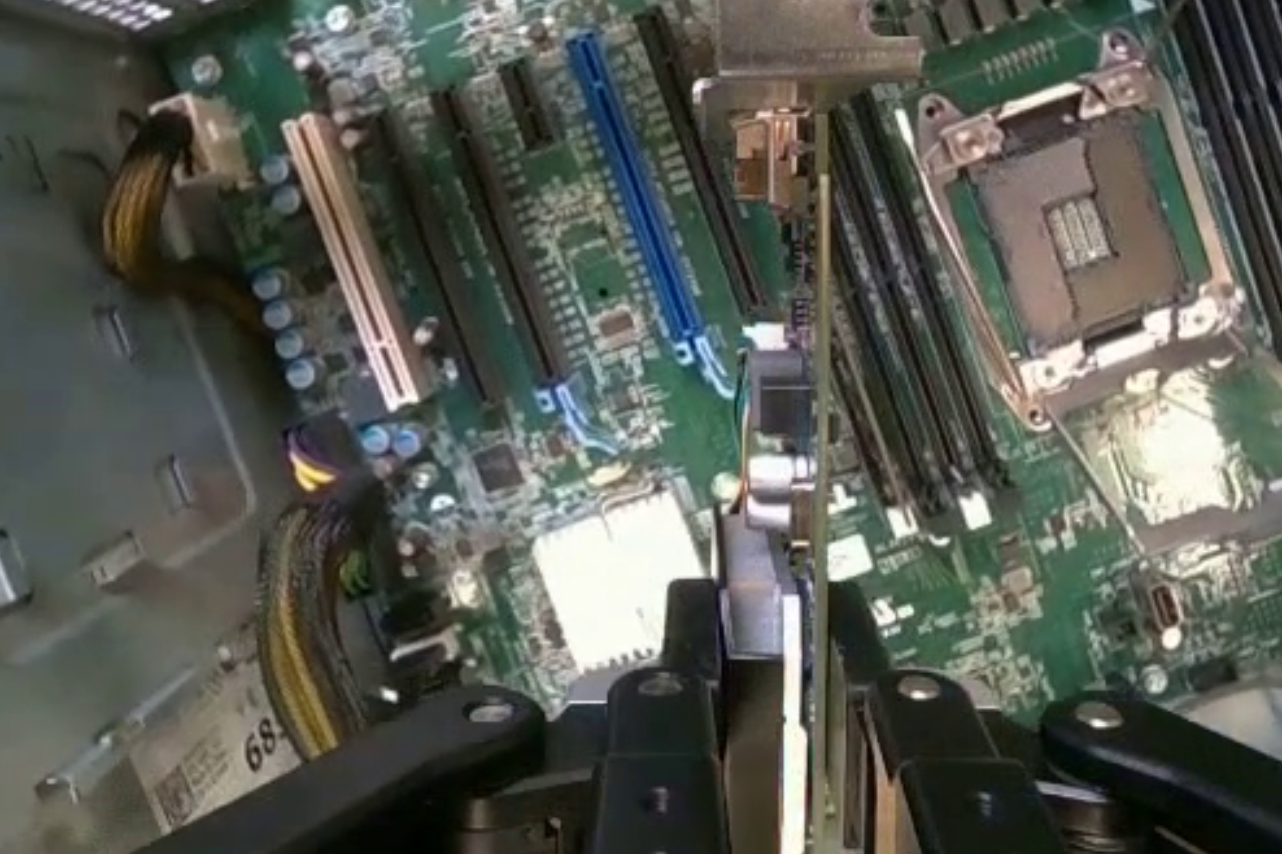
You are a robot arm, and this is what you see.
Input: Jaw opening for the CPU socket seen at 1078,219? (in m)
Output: 0.077 m
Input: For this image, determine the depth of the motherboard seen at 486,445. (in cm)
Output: 30.0 cm
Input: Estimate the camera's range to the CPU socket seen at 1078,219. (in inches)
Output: 11.5 in
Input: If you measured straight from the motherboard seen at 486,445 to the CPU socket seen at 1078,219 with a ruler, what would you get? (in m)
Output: 0.184 m
